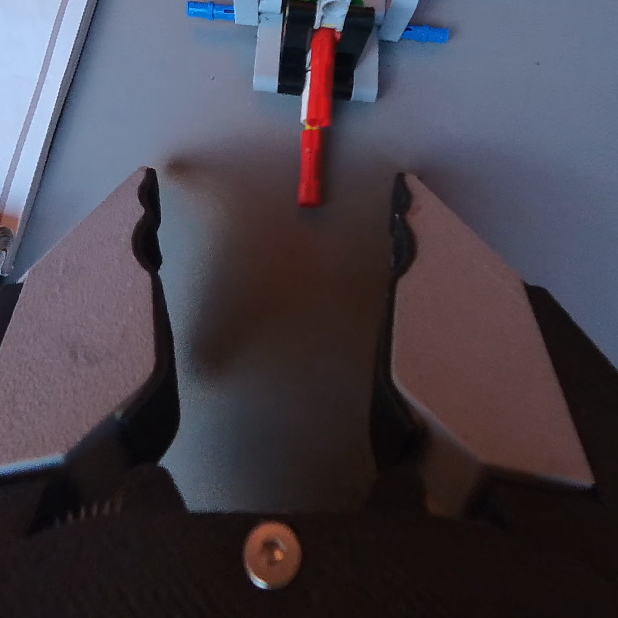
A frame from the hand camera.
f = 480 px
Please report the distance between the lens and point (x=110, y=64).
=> approx. 14.8cm
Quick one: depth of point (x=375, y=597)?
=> approx. 5.4cm
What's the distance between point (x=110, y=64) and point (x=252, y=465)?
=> approx. 13.6cm
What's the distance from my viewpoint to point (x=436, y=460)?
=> approx. 7.3cm
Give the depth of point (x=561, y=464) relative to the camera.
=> approx. 6.9cm
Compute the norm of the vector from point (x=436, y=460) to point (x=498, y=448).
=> approx. 0.8cm
